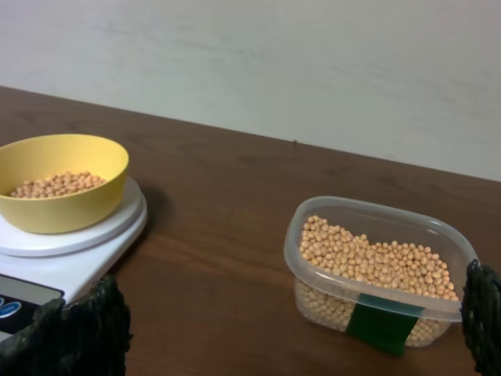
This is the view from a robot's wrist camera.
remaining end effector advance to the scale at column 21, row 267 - 14.8cm
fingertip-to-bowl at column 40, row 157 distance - 35.0cm
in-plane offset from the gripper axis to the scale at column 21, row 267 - Left by 21.7cm, down by 10.3cm
